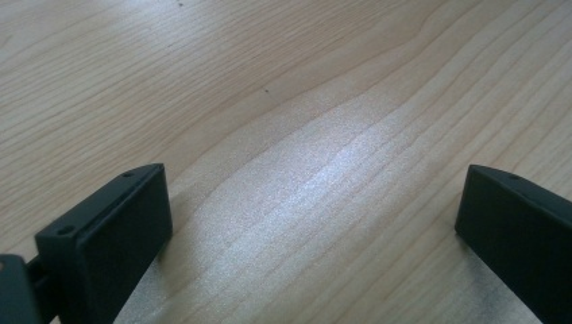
### the point at (332, 218) vs the point at (528, 261), which is further away
It would be the point at (332, 218).

### Does the gap between the lens and the point at (41, 168) exceed 30 cm?
no

### Of the two, the point at (304, 296) and the point at (482, 41), which is closest to the camera?
The point at (304, 296) is closer to the camera.

### camera to the point at (497, 216) distance pls
Its depth is about 7.2 cm.

### Give the depth of the point at (556, 262) relative to the camera.
It's about 5.8 cm away.

